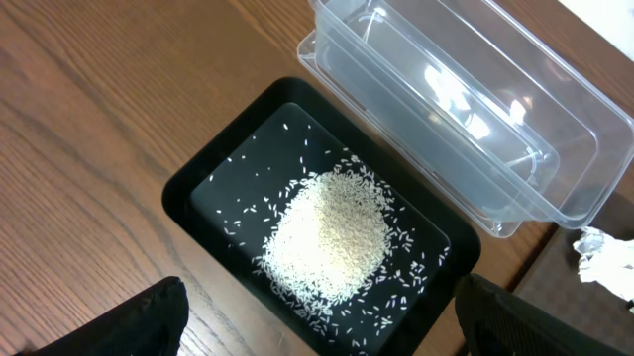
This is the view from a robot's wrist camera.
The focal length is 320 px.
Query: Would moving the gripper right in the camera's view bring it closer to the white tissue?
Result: yes
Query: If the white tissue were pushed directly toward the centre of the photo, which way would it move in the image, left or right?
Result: left
